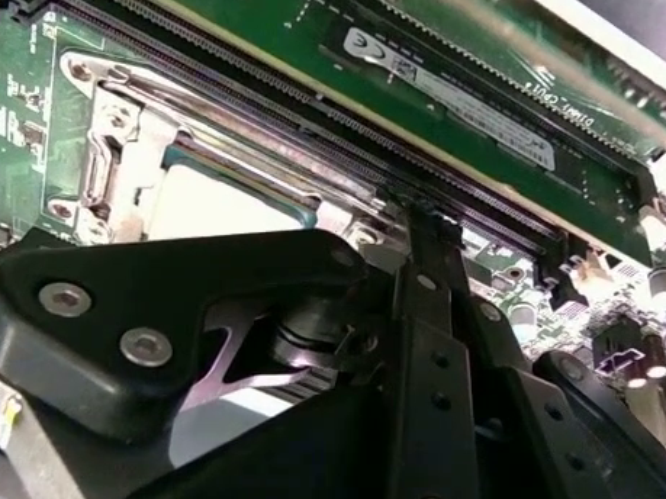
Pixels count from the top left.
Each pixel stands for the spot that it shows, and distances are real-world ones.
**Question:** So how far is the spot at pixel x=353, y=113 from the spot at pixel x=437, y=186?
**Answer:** Around 28 mm, point to point.

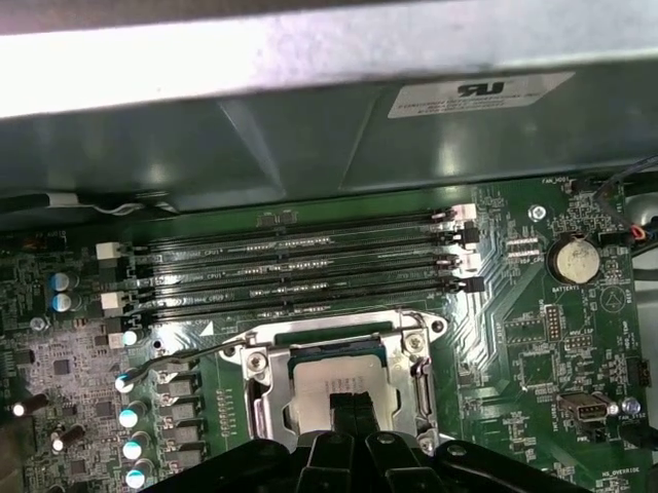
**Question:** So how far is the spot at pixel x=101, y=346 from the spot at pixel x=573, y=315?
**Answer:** Around 216 mm, point to point.

